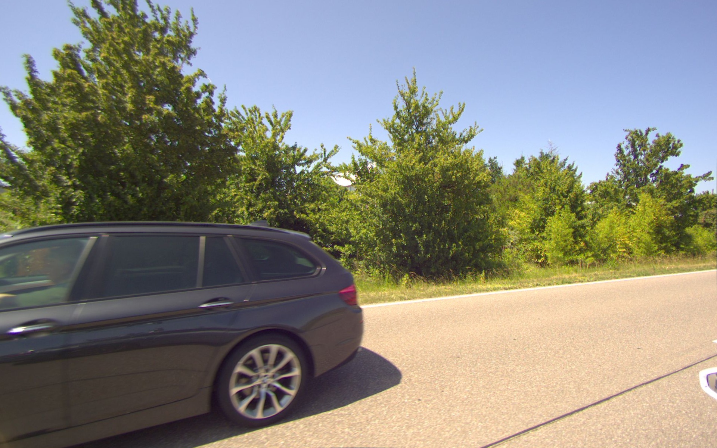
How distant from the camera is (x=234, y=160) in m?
10.2

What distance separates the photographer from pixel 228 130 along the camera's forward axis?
9.35 metres

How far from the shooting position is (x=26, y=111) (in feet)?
27.1

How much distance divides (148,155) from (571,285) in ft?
35.4

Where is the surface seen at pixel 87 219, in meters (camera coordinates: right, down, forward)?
(-6.11, -0.16, 8.21)

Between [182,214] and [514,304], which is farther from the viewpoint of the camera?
[182,214]

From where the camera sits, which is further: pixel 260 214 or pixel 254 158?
pixel 260 214

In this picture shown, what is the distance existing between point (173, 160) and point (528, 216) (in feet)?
54.2

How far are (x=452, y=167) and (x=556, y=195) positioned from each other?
30.9ft

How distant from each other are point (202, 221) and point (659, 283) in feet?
42.6

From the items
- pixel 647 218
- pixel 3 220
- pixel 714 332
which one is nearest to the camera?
pixel 714 332

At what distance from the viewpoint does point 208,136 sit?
9.20 meters

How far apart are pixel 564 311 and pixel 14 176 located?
39.3ft

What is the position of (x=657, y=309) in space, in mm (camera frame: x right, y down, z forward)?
(5481, 1475, 6799)

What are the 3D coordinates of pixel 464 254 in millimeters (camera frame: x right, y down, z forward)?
(3760, 955, 13351)

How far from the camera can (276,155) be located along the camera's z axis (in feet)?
50.0

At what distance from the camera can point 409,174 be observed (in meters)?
11.6

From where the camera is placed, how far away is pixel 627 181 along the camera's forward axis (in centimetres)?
2469

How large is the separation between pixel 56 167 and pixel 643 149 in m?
30.4

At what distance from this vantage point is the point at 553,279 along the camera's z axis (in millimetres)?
10466

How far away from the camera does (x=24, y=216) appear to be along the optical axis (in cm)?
796

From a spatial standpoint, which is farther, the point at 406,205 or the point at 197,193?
the point at 406,205

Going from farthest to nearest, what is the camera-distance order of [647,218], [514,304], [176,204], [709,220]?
[709,220] → [647,218] → [176,204] → [514,304]
